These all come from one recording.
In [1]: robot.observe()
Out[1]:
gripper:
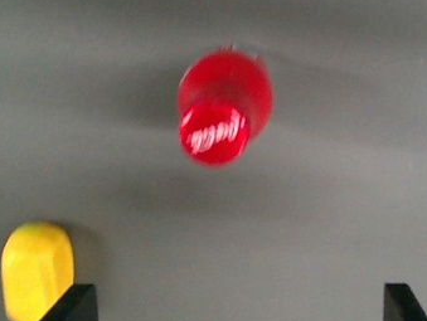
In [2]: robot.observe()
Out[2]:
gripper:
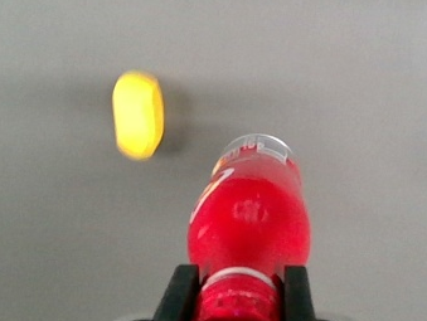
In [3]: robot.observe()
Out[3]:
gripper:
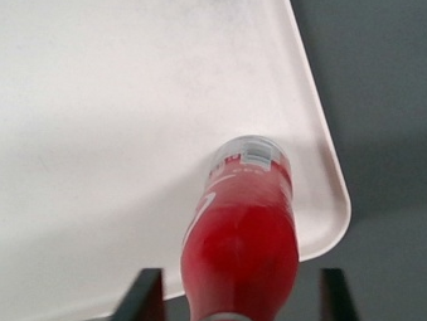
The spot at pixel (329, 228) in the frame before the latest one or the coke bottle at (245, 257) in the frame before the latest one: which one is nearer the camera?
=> coke bottle at (245, 257) in the frame before the latest one
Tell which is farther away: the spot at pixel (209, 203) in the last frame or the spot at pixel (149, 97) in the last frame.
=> spot at pixel (149, 97) in the last frame
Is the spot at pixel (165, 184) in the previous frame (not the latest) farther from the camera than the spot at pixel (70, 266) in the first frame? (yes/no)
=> yes
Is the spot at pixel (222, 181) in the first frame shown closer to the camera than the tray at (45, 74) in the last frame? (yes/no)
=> no
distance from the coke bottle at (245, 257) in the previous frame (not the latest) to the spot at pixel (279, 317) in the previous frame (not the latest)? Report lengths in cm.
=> 2.9
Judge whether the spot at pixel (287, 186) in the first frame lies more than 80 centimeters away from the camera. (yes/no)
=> no
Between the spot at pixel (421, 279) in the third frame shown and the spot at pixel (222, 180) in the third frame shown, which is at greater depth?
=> spot at pixel (421, 279) in the third frame shown
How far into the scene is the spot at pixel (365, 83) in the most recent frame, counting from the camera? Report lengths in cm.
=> 28.3
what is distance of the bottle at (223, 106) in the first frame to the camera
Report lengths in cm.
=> 18.7
